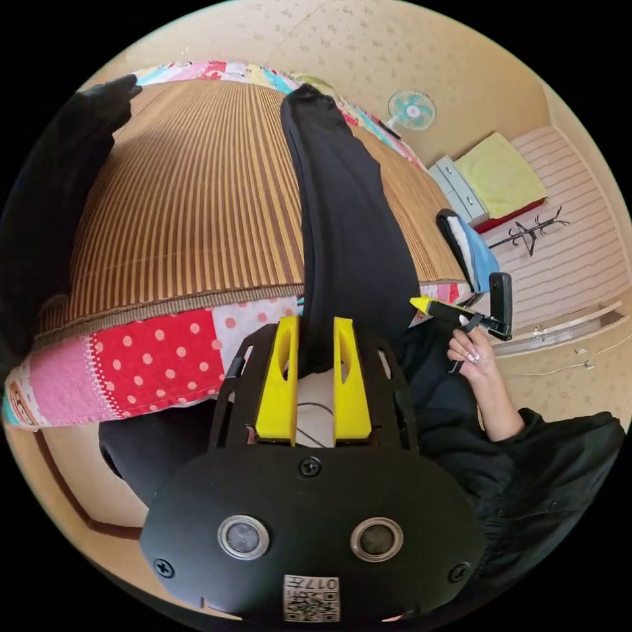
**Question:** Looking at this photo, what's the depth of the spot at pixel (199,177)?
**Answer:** 19.5 centimeters.

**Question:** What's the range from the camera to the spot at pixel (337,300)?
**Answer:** It's about 27.6 centimeters away.

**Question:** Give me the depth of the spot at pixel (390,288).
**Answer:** About 34.4 centimeters.

